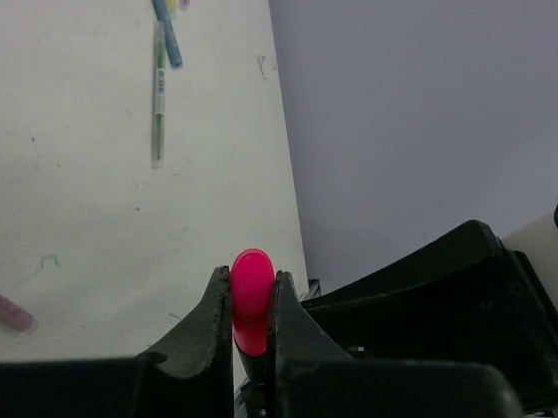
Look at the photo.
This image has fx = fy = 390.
additional distance the point at (140, 142) beyond the point at (92, 328): 7.0 centimetres.
nearest pick (the point at (26, 145), the point at (171, 1)): The point at (26, 145).
the point at (529, 60) z-depth: 66.1 centimetres.
the point at (364, 410) distance to camera: 3.1 centimetres.
point-to-point distance the point at (171, 1)–the point at (26, 145): 25.1 centimetres.
distance between the point at (140, 142) and the point at (92, 328): 16.5 centimetres.
measured depth of the point at (481, 205): 71.9 centimetres.
